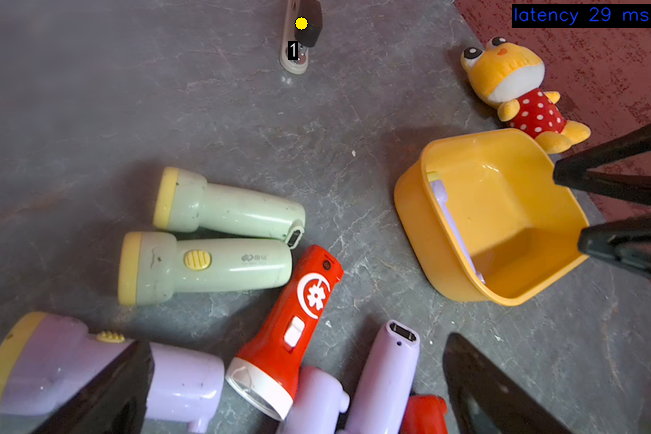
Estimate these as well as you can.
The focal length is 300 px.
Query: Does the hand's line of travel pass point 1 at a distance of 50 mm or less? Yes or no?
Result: No.
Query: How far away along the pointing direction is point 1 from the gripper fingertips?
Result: 314 mm.
